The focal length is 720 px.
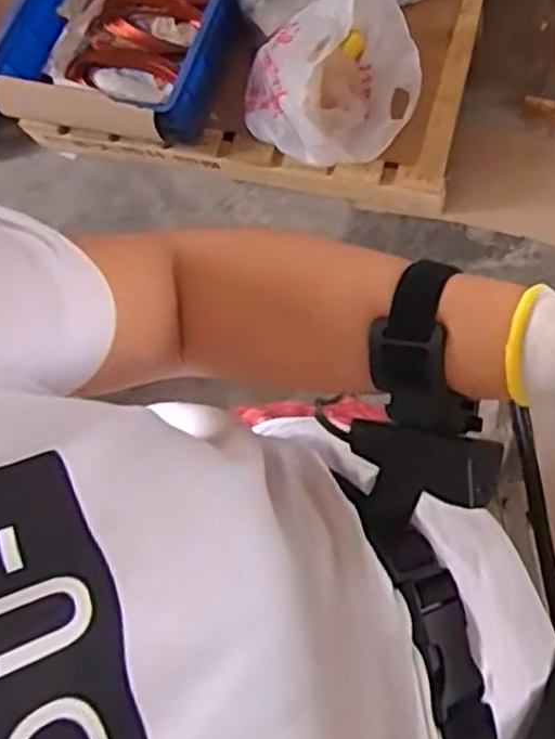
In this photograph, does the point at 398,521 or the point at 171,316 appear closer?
the point at 171,316

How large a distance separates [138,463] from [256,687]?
76 millimetres

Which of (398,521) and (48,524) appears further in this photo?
(398,521)

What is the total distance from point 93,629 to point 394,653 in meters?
0.159

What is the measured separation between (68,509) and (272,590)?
72mm

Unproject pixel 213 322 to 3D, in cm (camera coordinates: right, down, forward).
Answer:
(-2.9, -2.6, 36.4)

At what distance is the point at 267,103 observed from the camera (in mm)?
1472

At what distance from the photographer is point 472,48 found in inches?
57.93

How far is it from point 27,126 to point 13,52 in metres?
0.170

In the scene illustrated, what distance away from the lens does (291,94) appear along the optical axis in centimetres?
135.6

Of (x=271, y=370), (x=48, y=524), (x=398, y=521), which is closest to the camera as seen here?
(x=48, y=524)

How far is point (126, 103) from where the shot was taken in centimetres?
145.8

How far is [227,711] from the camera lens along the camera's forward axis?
9.69 inches

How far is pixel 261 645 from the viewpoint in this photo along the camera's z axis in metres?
0.259

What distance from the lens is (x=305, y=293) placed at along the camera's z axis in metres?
0.343

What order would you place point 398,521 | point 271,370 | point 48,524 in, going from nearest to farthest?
point 48,524, point 271,370, point 398,521

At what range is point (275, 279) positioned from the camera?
0.350 m

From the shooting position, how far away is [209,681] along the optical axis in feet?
0.801

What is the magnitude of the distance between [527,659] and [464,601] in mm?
62

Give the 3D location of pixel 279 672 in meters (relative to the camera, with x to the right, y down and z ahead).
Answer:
(0.004, 0.087, 0.262)

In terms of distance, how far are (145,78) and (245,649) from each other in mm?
1500

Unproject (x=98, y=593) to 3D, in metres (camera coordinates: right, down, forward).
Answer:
(-0.044, 0.054, 0.232)

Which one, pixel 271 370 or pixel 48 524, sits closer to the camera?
pixel 48 524
